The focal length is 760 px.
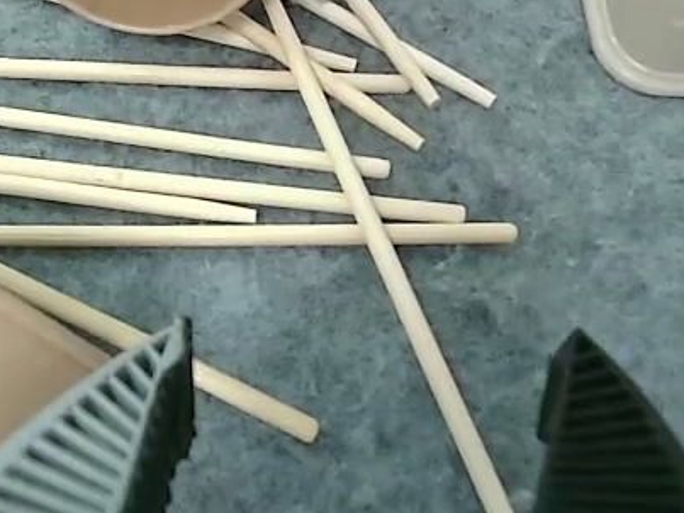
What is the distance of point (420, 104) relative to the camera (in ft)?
0.729

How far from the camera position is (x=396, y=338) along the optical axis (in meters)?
0.196

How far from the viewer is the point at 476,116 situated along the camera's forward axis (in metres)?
0.224

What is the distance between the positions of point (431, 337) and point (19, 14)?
5.92 inches

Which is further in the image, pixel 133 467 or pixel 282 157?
pixel 282 157

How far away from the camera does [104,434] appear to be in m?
0.095

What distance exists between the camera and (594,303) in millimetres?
207

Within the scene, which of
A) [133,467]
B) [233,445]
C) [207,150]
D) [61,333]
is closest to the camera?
[133,467]

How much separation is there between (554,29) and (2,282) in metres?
0.176

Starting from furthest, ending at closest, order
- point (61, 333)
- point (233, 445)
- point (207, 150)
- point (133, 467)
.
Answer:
1. point (207, 150)
2. point (233, 445)
3. point (61, 333)
4. point (133, 467)

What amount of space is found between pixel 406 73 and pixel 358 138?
24mm

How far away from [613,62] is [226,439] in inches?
6.14

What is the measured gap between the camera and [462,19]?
237 mm

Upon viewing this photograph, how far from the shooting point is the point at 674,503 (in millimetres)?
88

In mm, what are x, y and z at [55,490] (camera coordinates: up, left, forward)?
(-26, 33, 87)

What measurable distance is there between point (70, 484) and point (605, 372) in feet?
0.236

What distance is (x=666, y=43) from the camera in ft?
0.719

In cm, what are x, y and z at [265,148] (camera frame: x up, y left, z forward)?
(2.9, 2.1, 20.5)

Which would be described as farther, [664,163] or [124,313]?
[664,163]

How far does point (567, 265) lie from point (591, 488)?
0.123 meters

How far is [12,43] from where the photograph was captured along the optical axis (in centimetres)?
21.4

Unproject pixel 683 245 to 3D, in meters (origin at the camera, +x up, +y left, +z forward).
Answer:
(0.003, -0.092, 0.216)

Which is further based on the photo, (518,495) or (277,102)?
(277,102)
